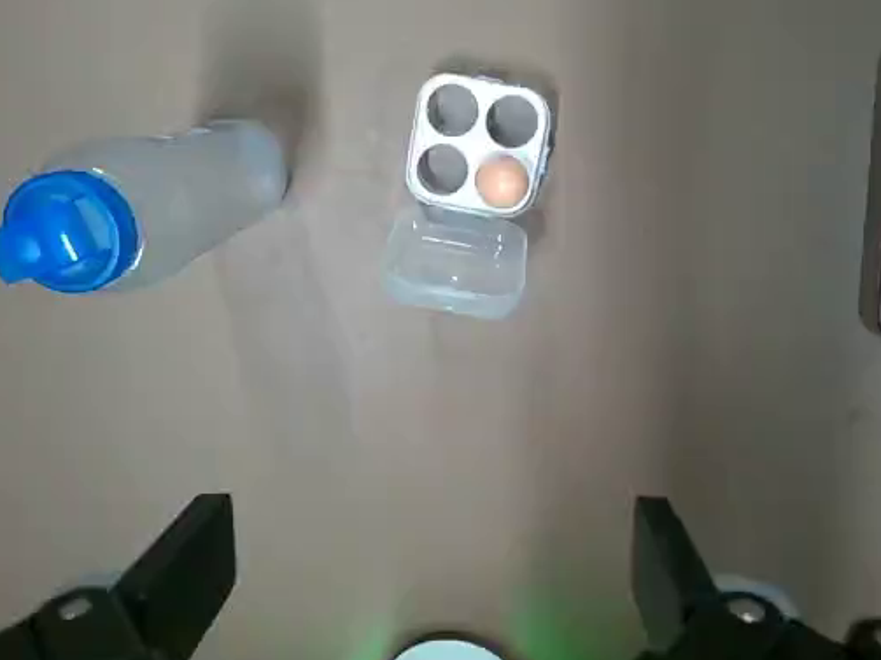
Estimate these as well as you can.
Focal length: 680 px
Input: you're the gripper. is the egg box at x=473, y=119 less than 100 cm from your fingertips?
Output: yes
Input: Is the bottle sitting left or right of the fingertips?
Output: left
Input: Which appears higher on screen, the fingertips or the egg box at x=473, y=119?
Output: the egg box at x=473, y=119
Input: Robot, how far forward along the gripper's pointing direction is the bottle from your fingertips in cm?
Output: 20.0 cm
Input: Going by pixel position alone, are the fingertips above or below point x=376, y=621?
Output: above
